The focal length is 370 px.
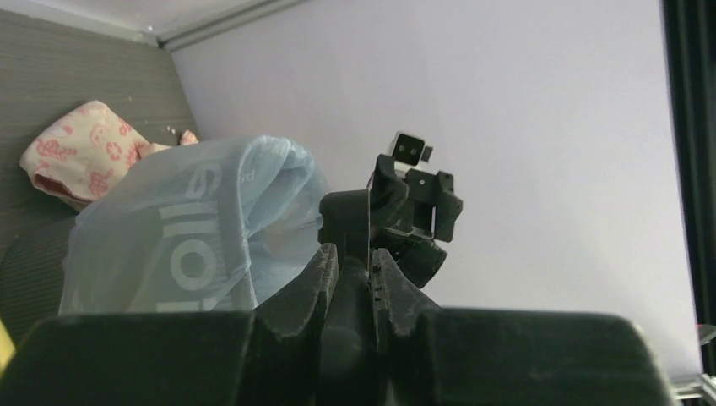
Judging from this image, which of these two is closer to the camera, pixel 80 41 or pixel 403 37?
pixel 80 41

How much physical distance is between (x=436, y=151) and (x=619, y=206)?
0.41 m

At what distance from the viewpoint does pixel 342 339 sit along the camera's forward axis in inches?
2.87

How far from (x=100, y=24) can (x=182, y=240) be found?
53.0 centimetres

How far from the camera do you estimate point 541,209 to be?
783 millimetres

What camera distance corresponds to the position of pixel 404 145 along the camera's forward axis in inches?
20.23

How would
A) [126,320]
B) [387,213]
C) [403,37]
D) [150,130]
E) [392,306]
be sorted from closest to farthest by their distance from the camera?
[126,320], [392,306], [387,213], [150,130], [403,37]

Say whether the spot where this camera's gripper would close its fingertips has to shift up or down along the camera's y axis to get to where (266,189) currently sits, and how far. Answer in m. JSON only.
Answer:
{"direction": "up", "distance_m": 0.036}

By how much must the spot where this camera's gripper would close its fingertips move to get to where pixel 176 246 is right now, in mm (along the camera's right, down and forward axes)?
(-145, 16, 146)

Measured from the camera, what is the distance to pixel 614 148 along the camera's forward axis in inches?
28.91

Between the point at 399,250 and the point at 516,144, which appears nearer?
the point at 399,250

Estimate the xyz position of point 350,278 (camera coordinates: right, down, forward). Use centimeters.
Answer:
(-0.2, 2.5, 12.3)

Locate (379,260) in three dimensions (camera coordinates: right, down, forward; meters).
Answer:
(0.007, 0.018, 0.116)

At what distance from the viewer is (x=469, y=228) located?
0.81 m

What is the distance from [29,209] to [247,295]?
333 mm

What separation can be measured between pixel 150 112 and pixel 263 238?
0.37m

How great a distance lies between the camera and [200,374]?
0.104 feet

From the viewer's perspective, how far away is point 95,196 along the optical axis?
19.25 inches

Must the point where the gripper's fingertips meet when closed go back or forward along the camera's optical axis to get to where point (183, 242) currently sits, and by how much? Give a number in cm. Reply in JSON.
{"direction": "forward", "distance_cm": 14.5}

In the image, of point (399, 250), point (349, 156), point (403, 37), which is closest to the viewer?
point (399, 250)

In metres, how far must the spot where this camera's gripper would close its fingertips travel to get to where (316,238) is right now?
0.35

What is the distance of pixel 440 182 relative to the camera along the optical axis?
1.555ft

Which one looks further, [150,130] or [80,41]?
[150,130]

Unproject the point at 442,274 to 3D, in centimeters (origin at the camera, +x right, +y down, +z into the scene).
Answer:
(19.6, 16.0, 84.7)

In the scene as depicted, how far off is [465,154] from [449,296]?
334 mm

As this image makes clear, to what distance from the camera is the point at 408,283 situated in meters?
0.10
